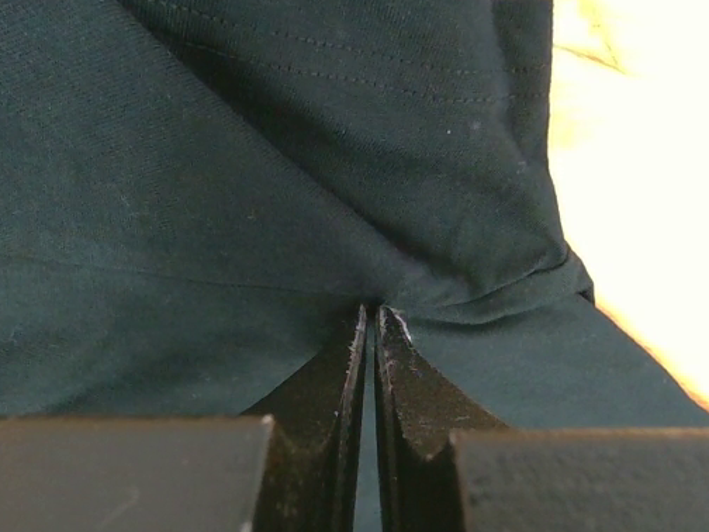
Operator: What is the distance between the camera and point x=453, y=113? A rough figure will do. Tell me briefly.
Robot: The camera is separated from point x=453, y=113 by 124 mm.
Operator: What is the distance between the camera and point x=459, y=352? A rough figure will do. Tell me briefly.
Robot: The camera is separated from point x=459, y=352 by 163 mm.
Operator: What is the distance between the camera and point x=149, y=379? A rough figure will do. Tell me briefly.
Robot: The camera is separated from point x=149, y=379 by 143 mm.
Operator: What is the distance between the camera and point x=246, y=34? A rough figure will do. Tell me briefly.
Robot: The camera is separated from point x=246, y=34 by 109 mm.
